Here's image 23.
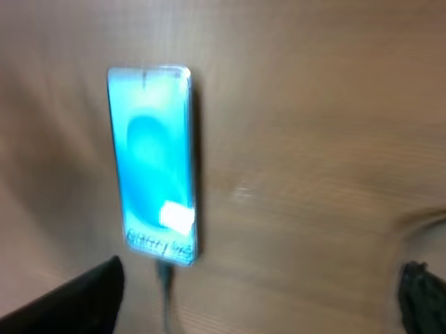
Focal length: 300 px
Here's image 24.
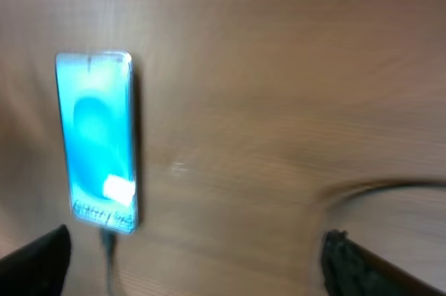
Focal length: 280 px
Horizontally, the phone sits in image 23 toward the left.
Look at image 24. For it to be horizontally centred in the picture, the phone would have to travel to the right.
